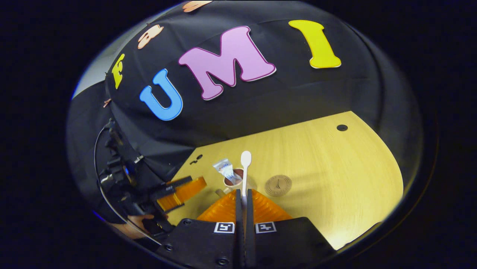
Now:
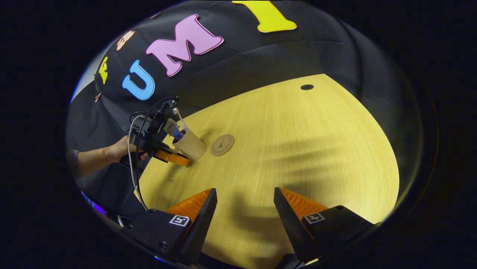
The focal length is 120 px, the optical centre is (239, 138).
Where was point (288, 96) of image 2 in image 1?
[329, 138]
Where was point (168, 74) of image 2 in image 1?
[204, 97]
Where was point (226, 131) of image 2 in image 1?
[277, 170]
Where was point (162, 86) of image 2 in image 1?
[191, 109]
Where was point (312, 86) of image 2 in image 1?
[346, 127]
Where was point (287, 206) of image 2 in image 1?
on the gripper
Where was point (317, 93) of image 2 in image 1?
[352, 134]
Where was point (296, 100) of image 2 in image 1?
[338, 143]
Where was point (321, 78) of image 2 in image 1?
[350, 117]
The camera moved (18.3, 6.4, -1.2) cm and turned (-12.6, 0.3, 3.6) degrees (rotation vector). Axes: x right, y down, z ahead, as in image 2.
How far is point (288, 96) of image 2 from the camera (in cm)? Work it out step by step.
Match in image 1: (329, 138)
Lens distortion: too large to triangulate
Depth ~ 39.2 cm
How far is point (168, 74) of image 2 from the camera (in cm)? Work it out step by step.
Match in image 1: (204, 97)
Lens distortion: too large to triangulate
Depth ~ 47.2 cm
